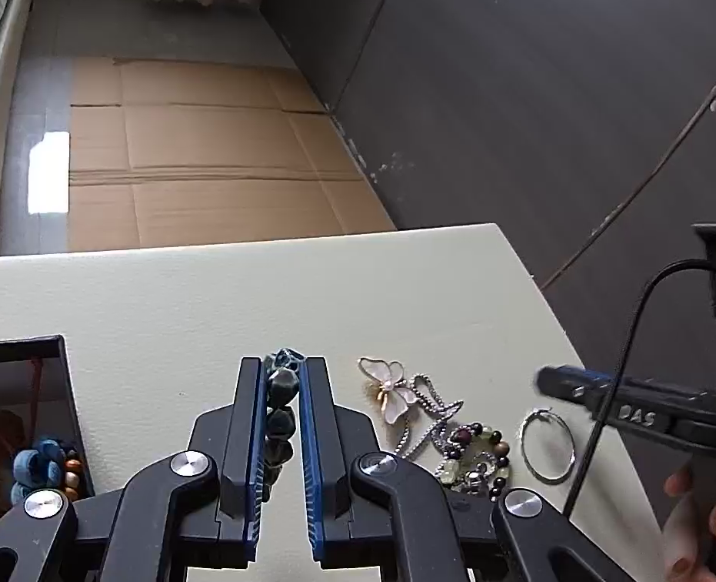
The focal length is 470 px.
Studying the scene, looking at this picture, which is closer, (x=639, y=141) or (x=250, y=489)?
(x=250, y=489)

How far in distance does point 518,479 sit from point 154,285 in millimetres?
243

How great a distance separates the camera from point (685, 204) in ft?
1.76

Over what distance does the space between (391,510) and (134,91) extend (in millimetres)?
1179

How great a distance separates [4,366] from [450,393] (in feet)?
0.78

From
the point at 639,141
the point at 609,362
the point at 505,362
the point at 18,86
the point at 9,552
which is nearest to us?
the point at 9,552

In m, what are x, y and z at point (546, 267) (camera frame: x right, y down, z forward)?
(0.318, -0.034, 0.753)

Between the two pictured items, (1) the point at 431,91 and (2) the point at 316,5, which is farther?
(2) the point at 316,5

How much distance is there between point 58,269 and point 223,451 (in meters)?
0.19

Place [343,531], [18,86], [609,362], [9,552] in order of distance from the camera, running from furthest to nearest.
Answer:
[18,86] → [609,362] → [343,531] → [9,552]

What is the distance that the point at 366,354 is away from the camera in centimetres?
27.3

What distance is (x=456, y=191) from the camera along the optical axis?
0.90m

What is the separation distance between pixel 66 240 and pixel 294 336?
638 mm

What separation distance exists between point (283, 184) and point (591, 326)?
0.68 meters

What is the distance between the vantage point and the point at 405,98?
980 mm

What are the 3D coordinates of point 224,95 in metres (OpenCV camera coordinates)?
(-0.335, -0.502, 1.110)

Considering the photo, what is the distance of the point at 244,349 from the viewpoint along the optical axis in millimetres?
241

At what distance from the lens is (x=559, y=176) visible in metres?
0.71

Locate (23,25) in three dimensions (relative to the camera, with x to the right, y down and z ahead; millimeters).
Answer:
(-747, -604, 754)

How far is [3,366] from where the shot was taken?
13.5 cm

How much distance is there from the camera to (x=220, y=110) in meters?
1.07

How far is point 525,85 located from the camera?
0.73 meters

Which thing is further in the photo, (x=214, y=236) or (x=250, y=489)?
(x=214, y=236)
